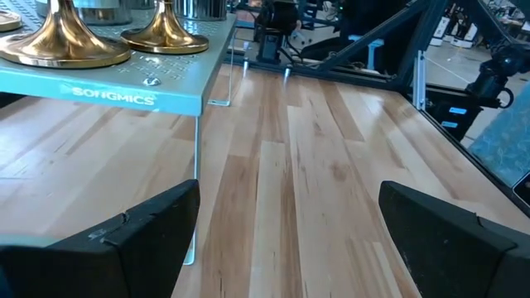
How far sideways must you move the gripper to be aligned with the gold brass candle stick holder seen at (13, 25), in cm? Answer in a sentence.
=> Compared with the fingertips, the gold brass candle stick holder seen at (13, 25) sits off to the side by 18.8 centimetres left.
remaining TCP advance to the gold brass candle stick holder seen at (13, 25), in cm? Answer in a sentence.
=> The axial distance from the jaws to the gold brass candle stick holder seen at (13, 25) is 10.9 centimetres.
How far up or down in the gripper frame must the TCP shift to be aligned with the gold brass candle stick holder seen at (13, 25), in cm? Answer in a sentence.
=> The tool-frame vertical offset from the gripper line to the gold brass candle stick holder seen at (13, 25) comes out to 7.5 centimetres up.
